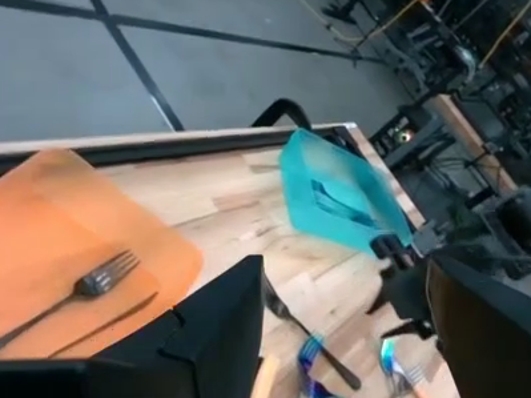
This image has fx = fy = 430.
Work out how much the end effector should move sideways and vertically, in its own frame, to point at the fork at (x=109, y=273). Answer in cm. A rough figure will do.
Left: 20 cm, then down: 15 cm
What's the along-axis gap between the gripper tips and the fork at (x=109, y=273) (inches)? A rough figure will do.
About 11 in
